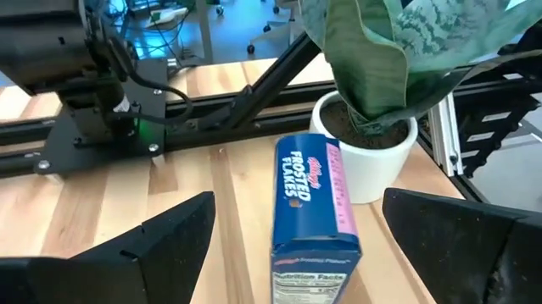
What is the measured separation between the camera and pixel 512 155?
1405 millimetres

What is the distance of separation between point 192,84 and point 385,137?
30.2cm

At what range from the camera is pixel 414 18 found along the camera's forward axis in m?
0.177

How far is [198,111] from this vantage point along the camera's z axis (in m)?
0.371

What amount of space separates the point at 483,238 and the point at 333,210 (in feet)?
0.235

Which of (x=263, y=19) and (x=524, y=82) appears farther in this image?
(x=263, y=19)

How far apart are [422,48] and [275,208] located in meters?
0.135

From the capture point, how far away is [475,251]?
0.063 m

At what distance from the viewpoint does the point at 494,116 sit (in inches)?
16.08

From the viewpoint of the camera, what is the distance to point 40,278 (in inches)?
1.48

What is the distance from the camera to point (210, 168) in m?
0.306

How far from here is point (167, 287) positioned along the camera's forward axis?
70mm

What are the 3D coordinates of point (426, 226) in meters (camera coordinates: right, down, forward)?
(0.046, 0.022, 0.080)

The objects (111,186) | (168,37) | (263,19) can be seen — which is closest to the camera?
(111,186)

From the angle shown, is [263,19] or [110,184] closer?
[110,184]

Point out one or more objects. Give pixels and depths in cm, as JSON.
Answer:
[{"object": "wooden tabletop", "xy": [93, 204], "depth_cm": 27.0}, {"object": "green leafy plant", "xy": [397, 52], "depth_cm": 14.8}, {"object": "white pot", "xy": [373, 149], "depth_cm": 25.4}]

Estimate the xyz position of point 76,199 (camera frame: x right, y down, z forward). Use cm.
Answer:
(-19.5, 4.8, 27.4)

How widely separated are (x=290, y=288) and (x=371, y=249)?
127 mm
